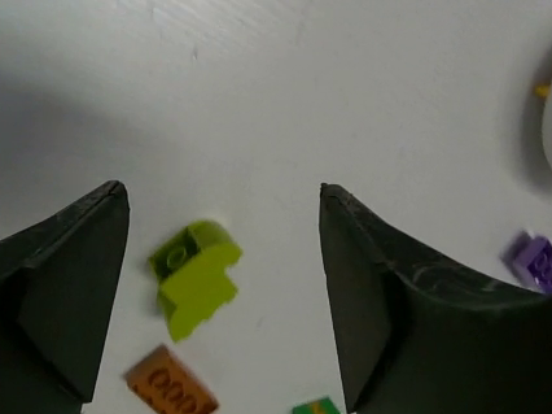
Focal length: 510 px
If the arm jogs its gripper a bit to the right in the camera image, does that move it away from or toward the orange brick at (x=160, y=379)?
Away from
After a quarter turn clockwise of the image, which of the purple brick at (x=539, y=265) or the orange brick at (x=160, y=379) lies closer to the left edge?
The orange brick
If a printer prints this photo starting from its bottom edge, which of the orange brick at (x=160, y=379) or the purple brick at (x=539, y=265) gets printed first?
The orange brick
A person faces the camera. To push the orange brick at (x=160, y=379) toward the purple brick at (x=539, y=265), which way should they slide it, their right or left?
Left
